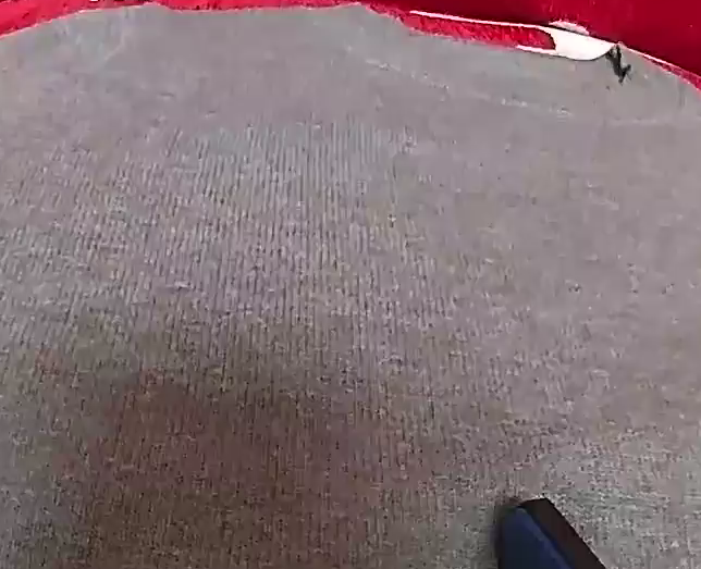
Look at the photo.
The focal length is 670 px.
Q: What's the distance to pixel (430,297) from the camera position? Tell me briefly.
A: The z-distance from the camera to pixel (430,297) is 15.7cm.
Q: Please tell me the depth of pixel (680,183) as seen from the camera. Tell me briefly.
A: Measured from the camera, pixel (680,183) is 22.7cm away.
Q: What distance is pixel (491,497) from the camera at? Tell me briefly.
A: The estimated depth of pixel (491,497) from the camera is 11.9cm.
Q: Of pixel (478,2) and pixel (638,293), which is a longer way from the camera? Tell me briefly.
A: Checking pixel (478,2) against pixel (638,293), the farther from the camera turns out to be pixel (478,2).
